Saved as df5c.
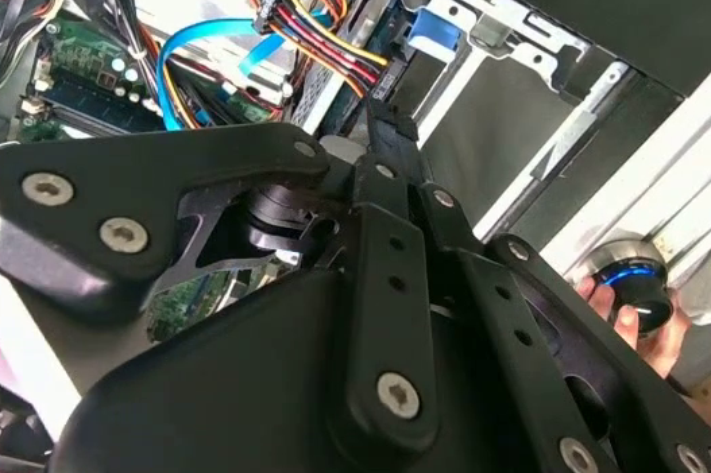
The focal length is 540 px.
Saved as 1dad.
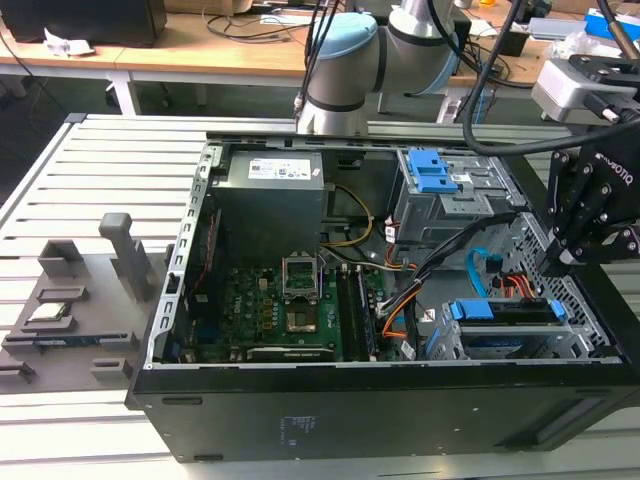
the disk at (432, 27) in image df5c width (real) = 2 centimeters
